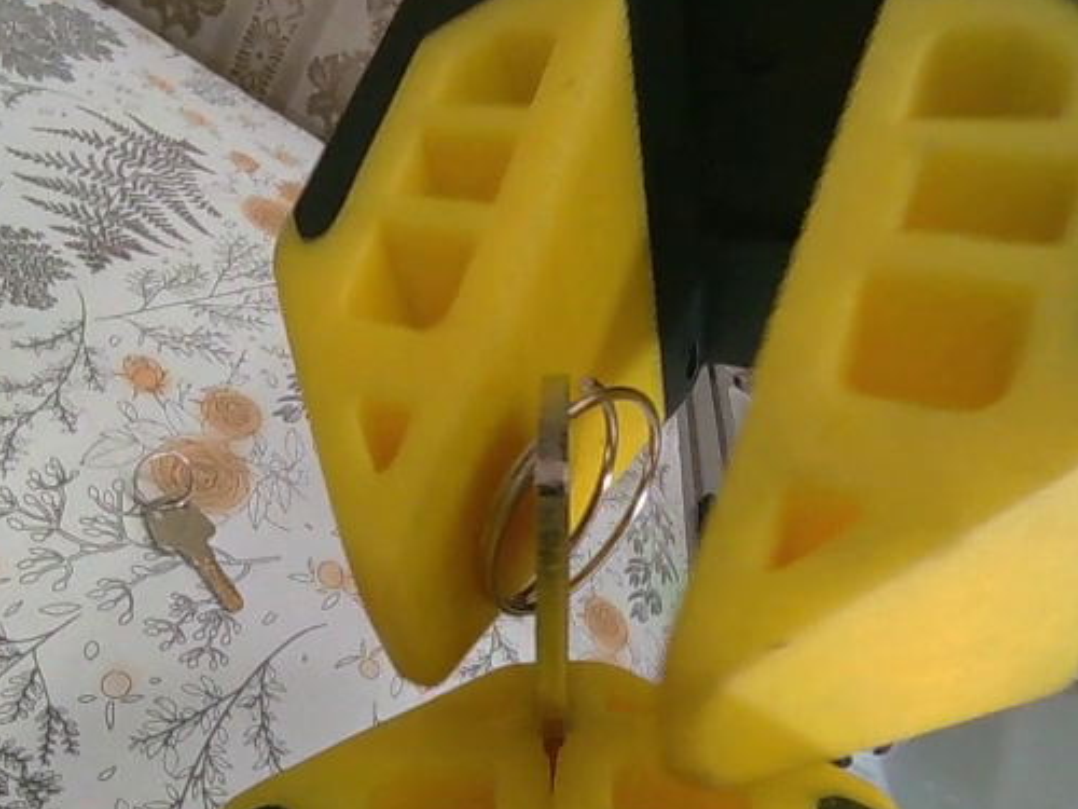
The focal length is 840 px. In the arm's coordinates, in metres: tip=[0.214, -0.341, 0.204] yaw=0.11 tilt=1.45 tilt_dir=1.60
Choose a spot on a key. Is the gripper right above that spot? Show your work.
Key: at (548, 531)
Going straight down, the gripper lands at: (551, 710)
Gap right in the picture ≈ -0.018 m
Gap up in the picture ≈ -0.008 m, ignoring height (the point only appears above the landing spot because of the viewpoint)
Picture right, in the arm's axes = (cos(yaw), sin(yaw)) = (cos(0.11), sin(0.11)) = (0.994, 0.110)
Picture up, in the arm's axes = (-sin(yaw), cos(yaw)) = (-0.110, 0.994)
Move = gap right * picture right + gap up * picture up = -0.018 * (0.994, 0.110) + (-0.008) * (-0.110, 0.994) = (-0.017, -0.010) m
New position = tip + move = (0.214, -0.341) + (-0.017, -0.010) = (0.197, -0.351) m
Distance to move = sqrt((-0.017)^2 + (-0.010)^2) = 0.01972 m
Lined up (within 0.02 m)? 0.01972 < 0.02, so yes
